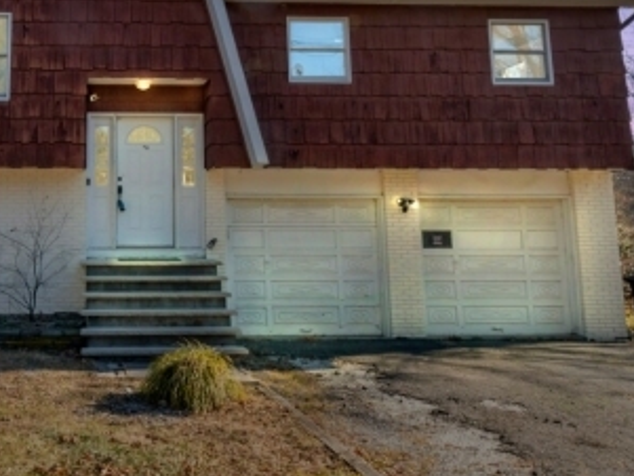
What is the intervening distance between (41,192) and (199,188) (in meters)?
2.49

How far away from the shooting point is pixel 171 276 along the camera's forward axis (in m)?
9.84

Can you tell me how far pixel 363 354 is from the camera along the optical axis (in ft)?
34.0

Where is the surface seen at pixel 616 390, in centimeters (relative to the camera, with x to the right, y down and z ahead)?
(290, 150, 880)

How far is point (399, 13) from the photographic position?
11826mm

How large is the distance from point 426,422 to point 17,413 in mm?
3563

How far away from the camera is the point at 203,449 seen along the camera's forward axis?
5.25m

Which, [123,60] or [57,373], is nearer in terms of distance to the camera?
[57,373]

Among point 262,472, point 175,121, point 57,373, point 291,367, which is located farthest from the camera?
point 175,121

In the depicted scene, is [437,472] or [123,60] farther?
[123,60]

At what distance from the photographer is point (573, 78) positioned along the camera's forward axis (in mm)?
12668

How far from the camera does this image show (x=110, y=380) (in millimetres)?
7405

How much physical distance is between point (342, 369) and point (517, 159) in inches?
193

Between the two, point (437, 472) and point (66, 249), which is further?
point (66, 249)

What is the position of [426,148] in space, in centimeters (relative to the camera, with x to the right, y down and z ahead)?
(155, -143, 1173)

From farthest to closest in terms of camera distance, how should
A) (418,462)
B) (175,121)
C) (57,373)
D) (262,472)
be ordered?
(175,121) > (57,373) > (418,462) > (262,472)

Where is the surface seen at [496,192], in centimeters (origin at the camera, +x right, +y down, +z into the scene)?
(272, -82, 1283)

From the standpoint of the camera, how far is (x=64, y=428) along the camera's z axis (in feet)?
17.8

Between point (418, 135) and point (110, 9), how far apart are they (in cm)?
514

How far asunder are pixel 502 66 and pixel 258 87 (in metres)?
4.02

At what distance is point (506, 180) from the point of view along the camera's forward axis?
12.9 m

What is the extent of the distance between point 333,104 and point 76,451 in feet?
25.0

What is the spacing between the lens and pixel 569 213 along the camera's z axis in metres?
13.2
